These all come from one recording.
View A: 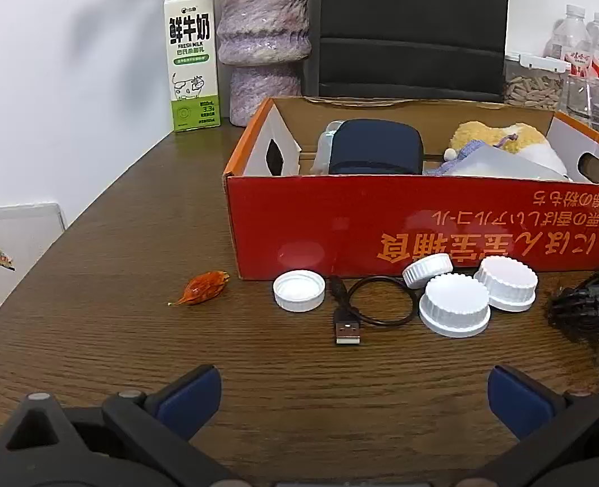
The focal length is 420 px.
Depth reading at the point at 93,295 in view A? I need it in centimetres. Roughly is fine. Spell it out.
twenty-six centimetres
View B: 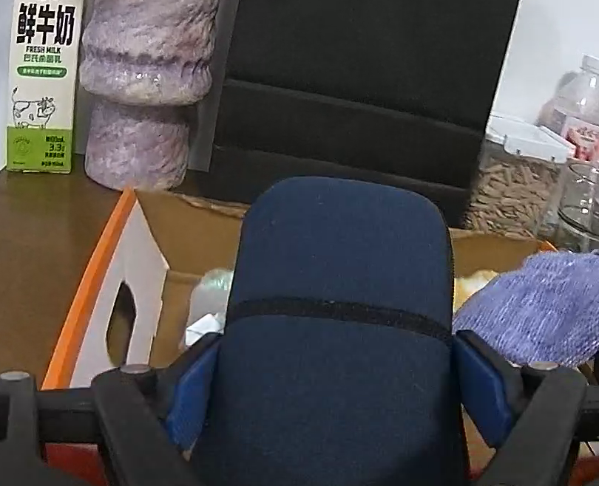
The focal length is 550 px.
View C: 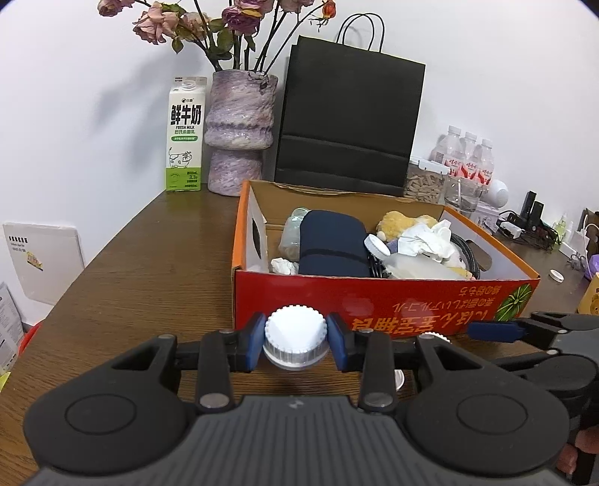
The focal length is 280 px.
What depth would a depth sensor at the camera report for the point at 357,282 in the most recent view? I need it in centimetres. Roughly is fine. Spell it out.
eighteen centimetres
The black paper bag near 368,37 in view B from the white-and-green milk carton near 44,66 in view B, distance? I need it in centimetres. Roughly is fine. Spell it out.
thirty-one centimetres
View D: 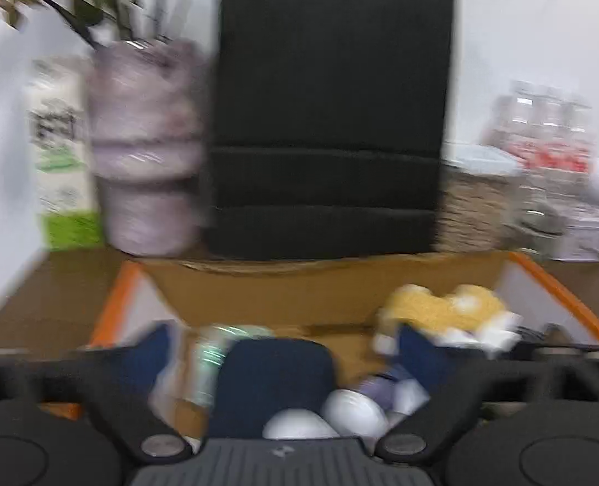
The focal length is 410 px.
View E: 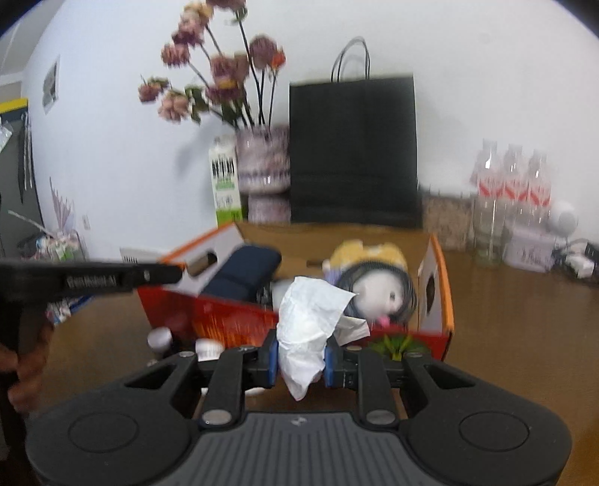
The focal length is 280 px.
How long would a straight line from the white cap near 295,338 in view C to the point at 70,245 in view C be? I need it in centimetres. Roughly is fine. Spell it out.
eighty-six centimetres
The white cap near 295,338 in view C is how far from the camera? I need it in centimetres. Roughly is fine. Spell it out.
fourteen centimetres
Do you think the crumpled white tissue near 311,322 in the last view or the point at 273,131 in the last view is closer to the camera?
the crumpled white tissue near 311,322 in the last view
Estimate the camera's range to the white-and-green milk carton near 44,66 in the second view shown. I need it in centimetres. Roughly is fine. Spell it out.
forty-eight centimetres
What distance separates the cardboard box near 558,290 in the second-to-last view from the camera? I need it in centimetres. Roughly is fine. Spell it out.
twenty-eight centimetres
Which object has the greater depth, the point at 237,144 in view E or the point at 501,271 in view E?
the point at 237,144 in view E
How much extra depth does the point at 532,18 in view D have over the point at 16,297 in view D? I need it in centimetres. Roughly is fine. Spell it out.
eleven centimetres
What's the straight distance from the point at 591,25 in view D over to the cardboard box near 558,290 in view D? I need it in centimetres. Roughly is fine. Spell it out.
fifty-one centimetres
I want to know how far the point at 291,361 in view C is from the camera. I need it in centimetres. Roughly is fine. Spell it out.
thirteen centimetres
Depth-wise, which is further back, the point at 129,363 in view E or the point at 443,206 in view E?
the point at 443,206 in view E
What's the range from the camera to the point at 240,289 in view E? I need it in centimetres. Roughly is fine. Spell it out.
thirty-one centimetres
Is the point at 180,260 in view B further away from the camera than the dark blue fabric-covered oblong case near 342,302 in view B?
yes
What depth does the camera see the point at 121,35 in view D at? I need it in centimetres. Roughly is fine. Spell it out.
thirty-four centimetres
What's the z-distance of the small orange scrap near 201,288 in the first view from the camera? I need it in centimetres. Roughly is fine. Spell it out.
twenty-five centimetres
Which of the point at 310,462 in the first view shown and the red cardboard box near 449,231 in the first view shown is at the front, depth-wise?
the point at 310,462 in the first view shown
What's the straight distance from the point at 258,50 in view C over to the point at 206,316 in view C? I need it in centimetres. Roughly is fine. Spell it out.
fifty-four centimetres
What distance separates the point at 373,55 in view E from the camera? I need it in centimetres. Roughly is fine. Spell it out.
forty-six centimetres
